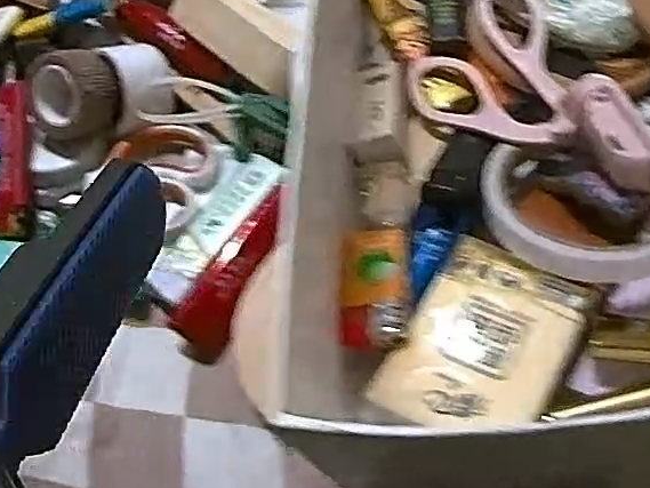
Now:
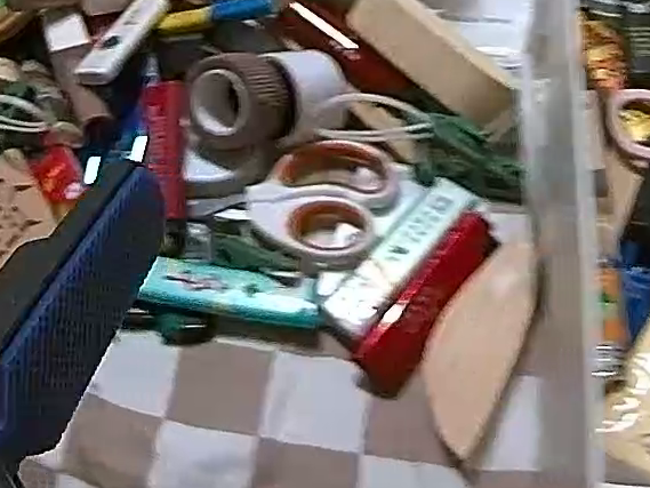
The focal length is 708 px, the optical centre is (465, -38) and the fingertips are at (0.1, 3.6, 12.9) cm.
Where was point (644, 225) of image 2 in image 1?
[445, 189]
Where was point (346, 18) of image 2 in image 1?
[170, 11]
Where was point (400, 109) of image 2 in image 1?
[217, 92]
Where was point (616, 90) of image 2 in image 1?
[418, 60]
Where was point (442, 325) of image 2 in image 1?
[251, 291]
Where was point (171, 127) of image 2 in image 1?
[19, 123]
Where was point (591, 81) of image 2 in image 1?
[395, 53]
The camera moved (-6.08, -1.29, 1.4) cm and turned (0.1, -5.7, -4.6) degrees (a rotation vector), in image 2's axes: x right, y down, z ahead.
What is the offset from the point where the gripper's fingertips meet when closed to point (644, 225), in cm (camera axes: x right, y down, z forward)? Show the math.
Match in image 1: (445, 189)
Lens distortion: too large to triangulate
Estimated depth ≈ 25.0 cm
Right of the camera ≈ 6.8 cm
Down from the camera ≈ 10.0 cm
From the fingertips = (right, down, depth) - fingertips = (6.8, 10.0, 25.0) - (0.1, 3.6, 12.9) = (6.7, 6.4, 12.1) cm
Is that point where the fingertips would close? no
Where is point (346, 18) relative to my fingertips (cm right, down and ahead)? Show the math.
Match in image 1: (170, 11)
Lens distortion: too large to triangulate
Estimated depth ≈ 33.4 cm
Right of the camera = (x - centre x) * depth / focal length = (346 - 465) * 33.4 / 708 = -5.6 cm
Down from the camera = (y - centre y) * depth / focal length = (18 - (-38)) * 33.4 / 708 = 2.6 cm
From the fingertips = (right, down, depth) - fingertips = (-5.6, 2.6, 33.4) - (0.1, 3.6, 12.9) = (-5.7, -1.0, 20.5) cm
Is that point where the fingertips would close? no
